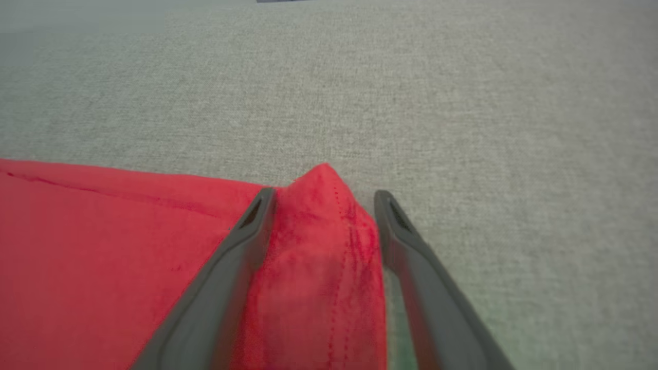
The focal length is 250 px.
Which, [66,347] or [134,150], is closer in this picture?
[66,347]

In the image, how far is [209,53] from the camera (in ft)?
0.49

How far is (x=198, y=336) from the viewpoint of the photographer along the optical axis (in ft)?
0.18

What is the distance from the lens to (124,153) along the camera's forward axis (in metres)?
0.12

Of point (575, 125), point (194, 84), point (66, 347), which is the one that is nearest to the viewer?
point (66, 347)

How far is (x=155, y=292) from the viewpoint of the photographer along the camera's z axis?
86 mm

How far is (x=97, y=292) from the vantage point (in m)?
0.09

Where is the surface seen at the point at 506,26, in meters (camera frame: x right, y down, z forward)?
(0.109, -0.094, 0.147)

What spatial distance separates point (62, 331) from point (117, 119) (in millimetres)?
99

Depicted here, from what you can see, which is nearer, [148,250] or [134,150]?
[148,250]

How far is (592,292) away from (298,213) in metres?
0.10

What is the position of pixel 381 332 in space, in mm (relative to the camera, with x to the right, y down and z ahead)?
(17, 46, 76)

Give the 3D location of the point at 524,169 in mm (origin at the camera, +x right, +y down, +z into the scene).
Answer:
(80, -5, 100)

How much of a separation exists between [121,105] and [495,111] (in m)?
0.19

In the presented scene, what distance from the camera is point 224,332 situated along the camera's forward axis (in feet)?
0.20

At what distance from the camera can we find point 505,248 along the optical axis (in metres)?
0.09

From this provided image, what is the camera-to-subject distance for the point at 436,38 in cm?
14.3

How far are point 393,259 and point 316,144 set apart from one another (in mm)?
58

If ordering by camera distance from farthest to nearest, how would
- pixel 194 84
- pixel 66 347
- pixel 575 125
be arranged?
1. pixel 194 84
2. pixel 575 125
3. pixel 66 347

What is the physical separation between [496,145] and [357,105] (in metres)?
0.06

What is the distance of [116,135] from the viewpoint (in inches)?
4.83

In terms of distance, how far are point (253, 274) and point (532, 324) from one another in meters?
0.09

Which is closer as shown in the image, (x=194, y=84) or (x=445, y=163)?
(x=445, y=163)
